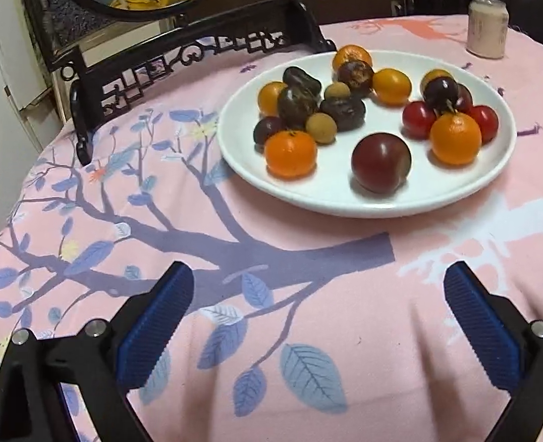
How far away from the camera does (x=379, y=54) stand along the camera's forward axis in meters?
0.309

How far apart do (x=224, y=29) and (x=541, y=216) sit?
44.5 centimetres

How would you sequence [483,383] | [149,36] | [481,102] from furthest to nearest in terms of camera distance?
1. [149,36]
2. [481,102]
3. [483,383]

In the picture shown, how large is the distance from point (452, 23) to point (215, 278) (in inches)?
24.92

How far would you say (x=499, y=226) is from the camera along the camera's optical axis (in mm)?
168

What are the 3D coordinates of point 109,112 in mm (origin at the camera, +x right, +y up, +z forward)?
(-247, 148, 397)

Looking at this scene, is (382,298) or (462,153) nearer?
(382,298)

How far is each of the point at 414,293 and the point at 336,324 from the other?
4.7 cm

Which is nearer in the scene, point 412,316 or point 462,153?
point 412,316

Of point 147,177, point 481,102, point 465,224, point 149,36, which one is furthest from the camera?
point 149,36

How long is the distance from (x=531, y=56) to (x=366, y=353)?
51.3 cm

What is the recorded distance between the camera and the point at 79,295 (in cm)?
20.7

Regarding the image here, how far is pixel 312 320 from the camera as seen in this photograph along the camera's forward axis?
164 millimetres

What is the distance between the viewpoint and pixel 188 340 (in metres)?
0.169

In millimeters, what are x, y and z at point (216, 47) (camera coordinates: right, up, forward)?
(-88, 248, 399)

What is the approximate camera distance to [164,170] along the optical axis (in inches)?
11.32

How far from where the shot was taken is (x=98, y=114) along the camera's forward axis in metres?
0.386

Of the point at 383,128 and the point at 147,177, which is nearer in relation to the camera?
the point at 383,128

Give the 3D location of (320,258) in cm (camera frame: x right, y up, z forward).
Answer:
(3.0, -2.3, 18.9)

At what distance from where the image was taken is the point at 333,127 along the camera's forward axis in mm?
241

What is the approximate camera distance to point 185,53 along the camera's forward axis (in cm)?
39.2

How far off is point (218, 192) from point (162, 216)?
0.169 ft

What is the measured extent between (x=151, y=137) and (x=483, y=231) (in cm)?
34.5
